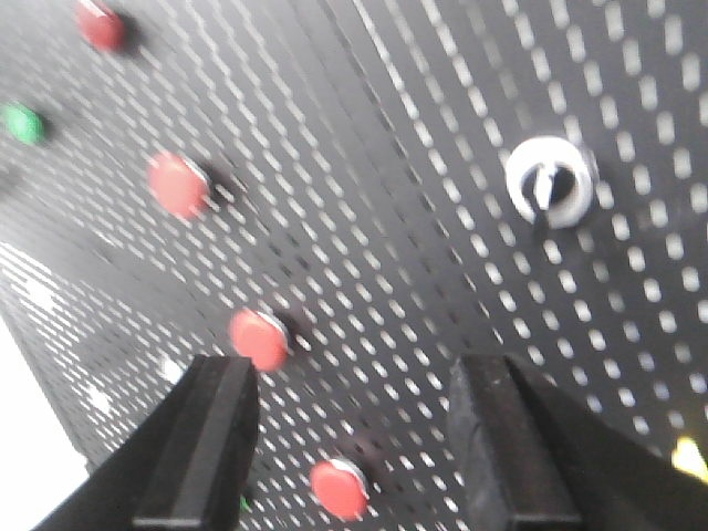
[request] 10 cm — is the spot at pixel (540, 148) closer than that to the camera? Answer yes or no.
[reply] no
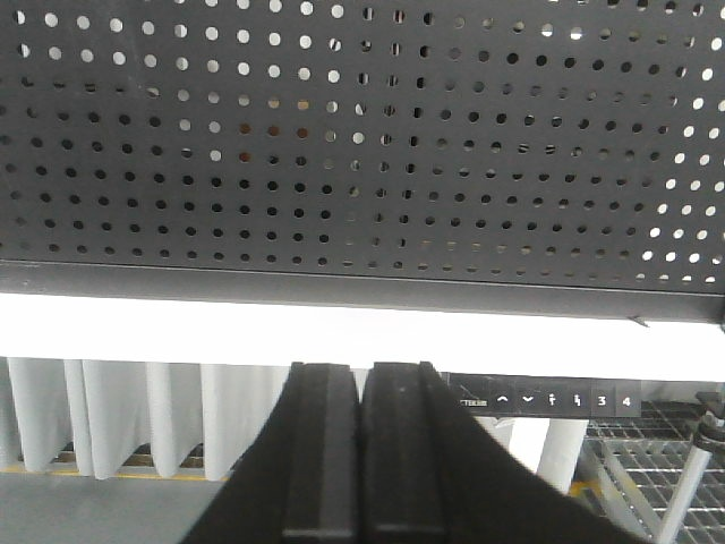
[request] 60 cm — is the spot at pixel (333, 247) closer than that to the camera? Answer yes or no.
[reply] yes
